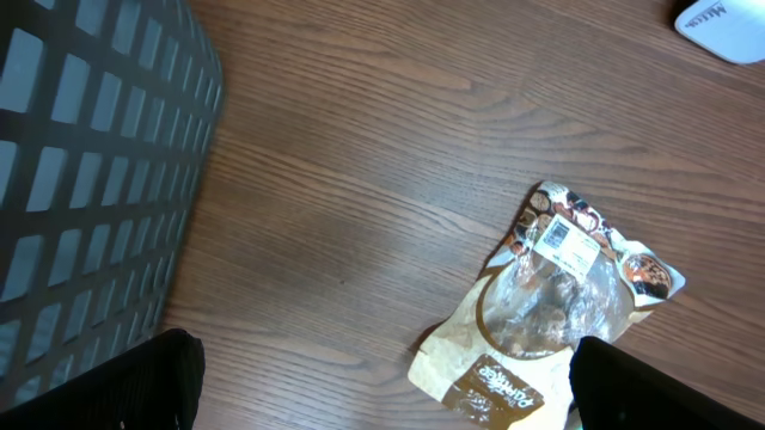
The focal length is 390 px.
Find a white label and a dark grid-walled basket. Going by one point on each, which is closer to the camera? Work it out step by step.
White label: pixel (567, 246), depth ≈ 34.8 cm
Dark grid-walled basket: pixel (112, 78), depth ≈ 17.9 cm
Compare the depths: 17.9 < 34.8
Answer: dark grid-walled basket
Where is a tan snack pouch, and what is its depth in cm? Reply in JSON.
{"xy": [571, 282], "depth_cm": 34.4}
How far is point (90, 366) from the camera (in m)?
0.24
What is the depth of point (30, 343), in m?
0.17
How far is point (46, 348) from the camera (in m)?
0.19
